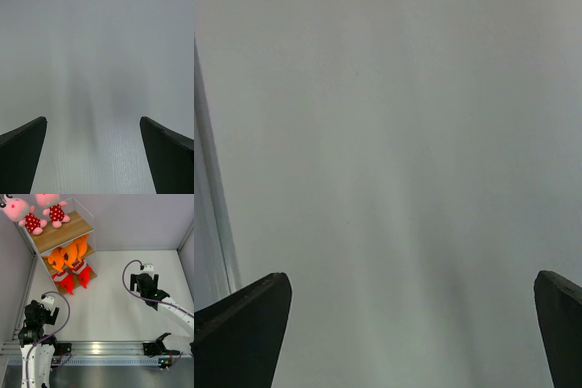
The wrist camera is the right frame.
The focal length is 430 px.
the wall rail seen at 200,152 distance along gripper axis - 21.3 centimetres
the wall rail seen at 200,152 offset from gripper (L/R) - 18.8 centimetres to the left
